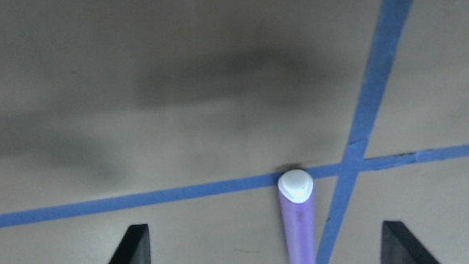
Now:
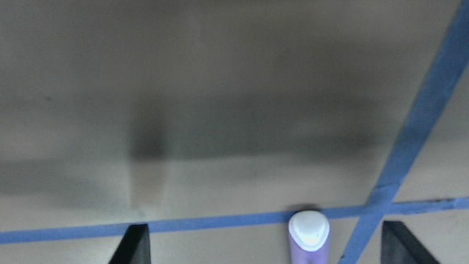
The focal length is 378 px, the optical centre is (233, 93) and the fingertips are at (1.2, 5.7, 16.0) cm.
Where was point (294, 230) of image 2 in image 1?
[283, 187]
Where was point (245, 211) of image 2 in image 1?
[238, 175]
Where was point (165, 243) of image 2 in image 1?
[169, 214]
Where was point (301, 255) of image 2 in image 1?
[291, 209]
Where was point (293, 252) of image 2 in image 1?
[284, 211]
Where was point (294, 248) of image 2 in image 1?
[285, 204]
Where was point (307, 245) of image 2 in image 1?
[296, 198]
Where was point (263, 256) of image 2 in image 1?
[257, 222]
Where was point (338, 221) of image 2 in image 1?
[320, 181]
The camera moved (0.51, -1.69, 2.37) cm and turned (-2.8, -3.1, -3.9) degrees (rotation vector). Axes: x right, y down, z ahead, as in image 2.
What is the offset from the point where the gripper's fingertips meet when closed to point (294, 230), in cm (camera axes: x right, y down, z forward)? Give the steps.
Match in image 1: (283, 187)
Lens distortion: small
Without the rotation = (283, 187) rotated by (2.8, 3.1, 3.9) degrees = (297, 172)
Disparity in y = 172 - 230 = -58 px
Pixels from centre = 172 - 93 = 79 px
Depth = (focal length * move down - pixels from centre * move ahead) / disparity = (378 * (-1.69) - 79 * 2.37) / (-58) = (-638.82 - 187.23) / (-58) = -826.05 / (-58) = 14.2 cm
Right of the camera = (x - centre x) * depth / focal length = (294 - 233) * 14.2 / 378 = 2.3 cm
Down from the camera = (y - centre y) * depth / focal length = (230 - 93) * 14.2 / 378 = 5.1 cm
Offset = (right, down, depth) - fingertips = (2.3, 5.1, 14.2) - (1.2, 5.7, 16.0) = (1.1, -0.6, -1.8) cm
Between the fingers? yes
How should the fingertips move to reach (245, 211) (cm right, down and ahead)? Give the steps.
Match in image 1: (238, 175)
Lens distortion: small
Without the rotation = (238, 175) rotated by (2.8, 3.1, 3.9) degrees = (253, 157)
Disparity in y = 157 - 211 = -54 px
Pixels from centre = 157 - 93 = 64 px
Depth = (focal length * move down - pixels from centre * move ahead) / disparity = (378 * (-1.69) - 64 * 2.37) / (-54) = (-638.82 - 151.68) / (-54) = -790.5 / (-54) = 14.6 cm
Right of the camera = (x - centre x) * depth / focal length = (245 - 233) * 14.6 / 378 = 0.5 cm
Down from the camera = (y - centre y) * depth / focal length = (211 - 93) * 14.6 / 378 = 4.6 cm
Offset = (right, down, depth) - fingertips = (0.5, 4.6, 14.6) - (1.2, 5.7, 16.0) = (-0.7, -1.1, -1.4) cm
Between the fingers? maybe
